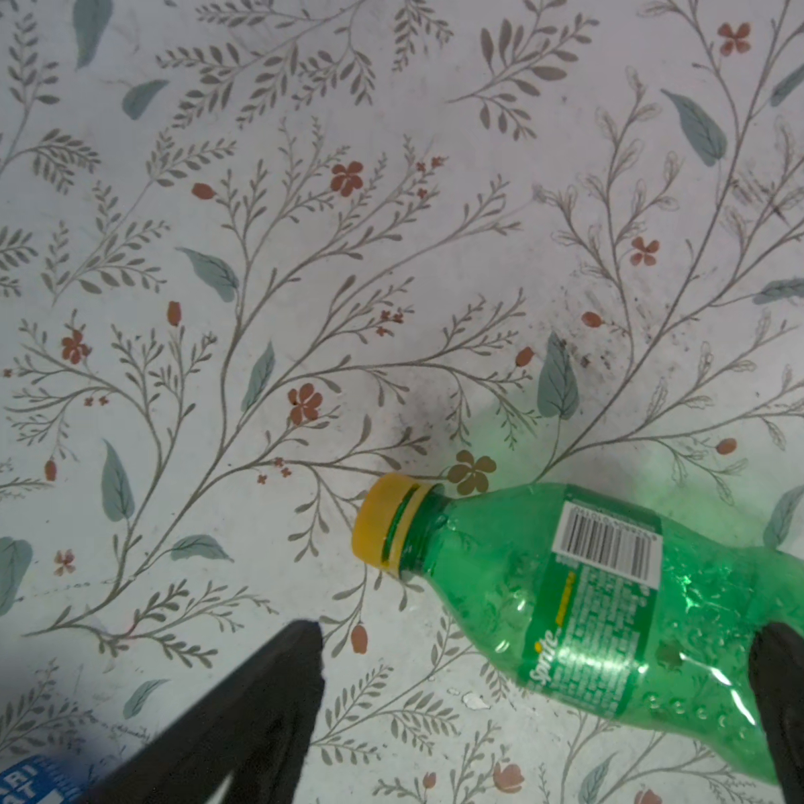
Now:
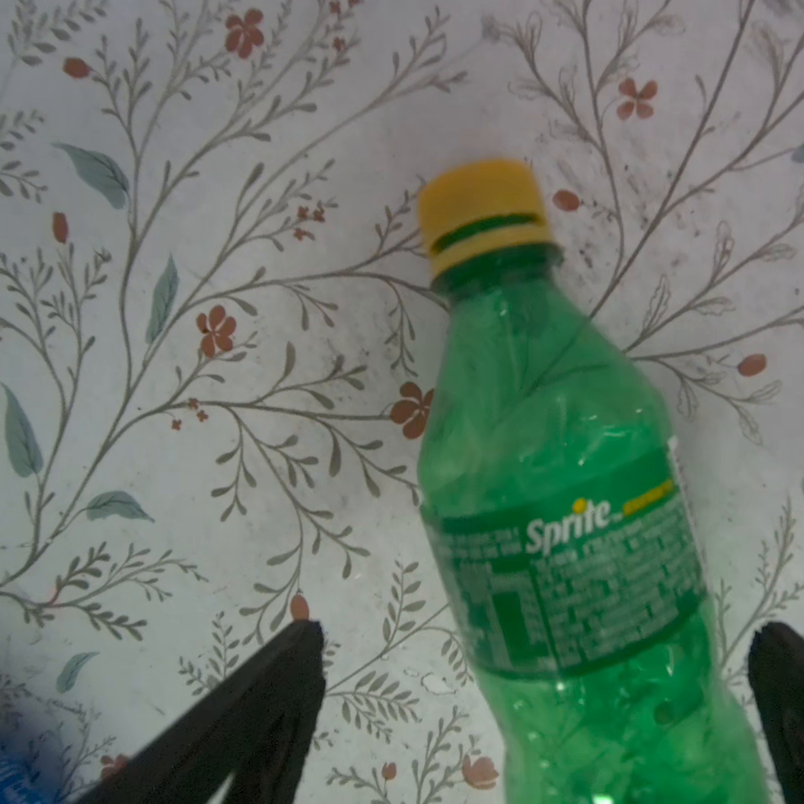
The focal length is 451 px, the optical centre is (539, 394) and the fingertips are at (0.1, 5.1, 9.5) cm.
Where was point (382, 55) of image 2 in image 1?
[456, 204]
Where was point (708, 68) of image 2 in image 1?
[695, 234]
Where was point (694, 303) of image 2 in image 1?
[684, 399]
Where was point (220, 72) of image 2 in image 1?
[324, 205]
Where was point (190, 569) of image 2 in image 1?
[263, 603]
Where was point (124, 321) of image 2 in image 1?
[223, 392]
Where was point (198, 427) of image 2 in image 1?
[281, 482]
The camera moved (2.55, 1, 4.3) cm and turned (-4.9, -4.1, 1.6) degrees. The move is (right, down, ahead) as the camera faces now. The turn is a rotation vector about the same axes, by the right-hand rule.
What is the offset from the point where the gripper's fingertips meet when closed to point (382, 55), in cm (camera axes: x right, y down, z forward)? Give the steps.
Same point in image 1: (456, 204)
Lens distortion: small
Without the rotation = (456, 204) rotated by (4.9, 4.1, -1.6) degrees = (480, 161)
Shift in y = 161 - 55 = 106 px
Pixels from centre = 161 - 394 = -233 px
Depth = (focal length × move down - pixels from centre × move ahead) / shift = (451 × 1 - (-233) × 4.3) / 106 = (451 - (-1001.9)) / 106 = 1452.9 / 106 = 13.7 cm
Right of the camera ≈ -4.8 cm
Down from the camera ≈ -9.6 cm
Offset = (right, down, depth) - fingertips = (-4.8, -9.6, 13.7) - (0.1, 5.1, 9.5) = (-4.9, -14.7, 4.2) cm
Between the fingers? no
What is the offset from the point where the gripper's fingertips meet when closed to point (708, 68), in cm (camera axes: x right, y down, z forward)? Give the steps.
Same point in image 1: (695, 234)
Lens distortion: small
Without the rotation = (695, 234) rotated by (4.9, 4.1, -1.6) degrees = (733, 179)
Shift in y = 179 - 68 = 111 px
Pixels from centre = 179 - 394 = -215 px
Depth = (focal length × move down - pixels from centre × move ahead) / shift = (451 × 1 - (-215) × 4.3) / 111 = (451 - (-924.5)) / 111 = 1375.5 / 111 = 12.4 cm
Right of the camera ≈ 4.7 cm
Down from the camera ≈ -8.4 cm
Offset = (right, down, depth) - fingertips = (4.7, -8.4, 12.4) - (0.1, 5.1, 9.5) = (4.6, -13.5, 2.9) cm
Between the fingers? no
